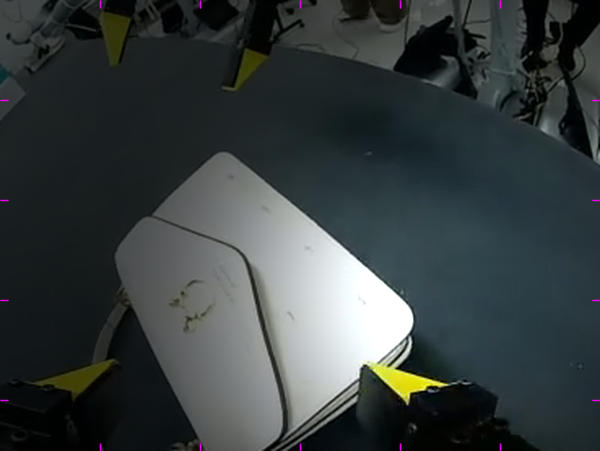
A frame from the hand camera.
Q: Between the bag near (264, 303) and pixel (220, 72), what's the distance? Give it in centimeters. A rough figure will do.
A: approximately 42 centimetres
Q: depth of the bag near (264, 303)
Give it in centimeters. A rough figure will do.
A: approximately 20 centimetres
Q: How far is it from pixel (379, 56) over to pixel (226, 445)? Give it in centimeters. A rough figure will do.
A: approximately 200 centimetres
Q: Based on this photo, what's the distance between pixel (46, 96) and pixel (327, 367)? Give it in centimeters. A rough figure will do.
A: approximately 115 centimetres
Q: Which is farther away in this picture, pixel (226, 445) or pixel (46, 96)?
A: pixel (46, 96)
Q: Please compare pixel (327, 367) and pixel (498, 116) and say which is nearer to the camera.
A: pixel (327, 367)
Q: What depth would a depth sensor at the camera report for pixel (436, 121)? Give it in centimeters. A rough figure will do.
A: approximately 32 centimetres
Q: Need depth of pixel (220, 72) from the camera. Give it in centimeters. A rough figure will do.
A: approximately 49 centimetres
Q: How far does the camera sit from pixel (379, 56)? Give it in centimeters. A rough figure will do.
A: approximately 176 centimetres
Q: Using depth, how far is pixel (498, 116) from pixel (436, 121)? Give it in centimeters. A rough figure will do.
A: approximately 7 centimetres
